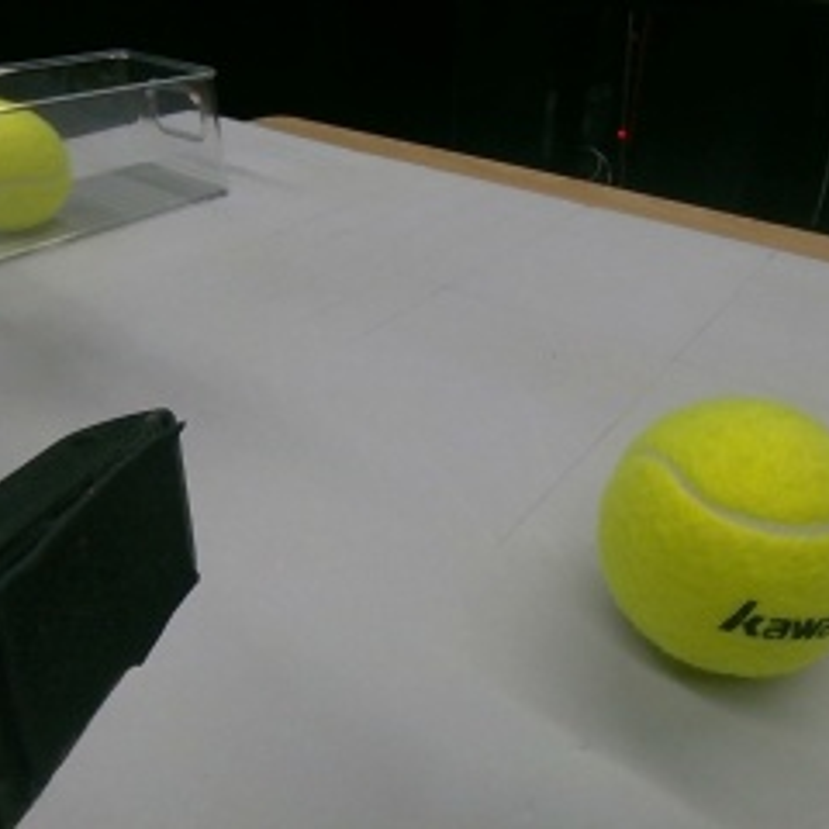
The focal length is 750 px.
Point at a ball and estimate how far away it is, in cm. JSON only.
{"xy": [744, 533], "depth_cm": 15.1}
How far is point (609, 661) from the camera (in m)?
0.19
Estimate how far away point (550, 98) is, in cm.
170.5
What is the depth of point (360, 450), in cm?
26.0
